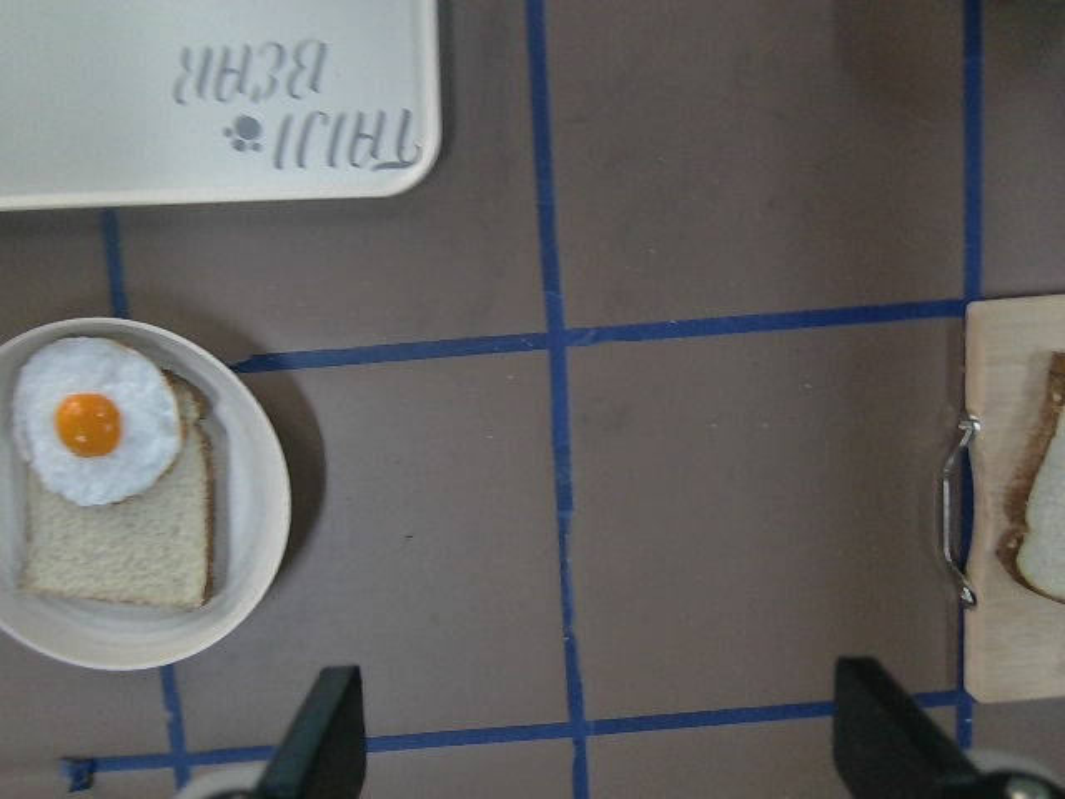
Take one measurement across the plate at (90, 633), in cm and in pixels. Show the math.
Physical size ≈ 18.9 cm
Edge pixels: (144, 323), (144, 666)
Size in pixels = 666 - 323 = 343 px
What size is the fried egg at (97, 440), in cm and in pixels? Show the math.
Physical size ≈ 8.7 cm
Edge pixels: (97, 338), (97, 503)
Size in pixels = 503 - 338 = 165 px
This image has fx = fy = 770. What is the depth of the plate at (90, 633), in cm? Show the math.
Distance from the camera = focal length × physical size / size in pixels = 770 × 18.9 / 343 = 42.4 cm
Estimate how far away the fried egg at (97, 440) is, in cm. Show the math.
Distance from the camera = focal length × physical size / size in pixels = 770 × 8.7 / 165 = 40.6 cm
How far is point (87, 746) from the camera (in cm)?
43.8
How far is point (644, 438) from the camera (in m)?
0.433
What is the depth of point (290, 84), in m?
0.387
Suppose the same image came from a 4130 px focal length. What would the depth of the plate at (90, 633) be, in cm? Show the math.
Distance from the camera = focal length × physical size / size in pixels = 4130 × 18.9 / 343 = 227.6 cm
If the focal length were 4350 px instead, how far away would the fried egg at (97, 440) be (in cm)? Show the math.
Distance from the camera = focal length × physical size / size in pixels = 4350 × 8.7 / 165 = 229.4 cm
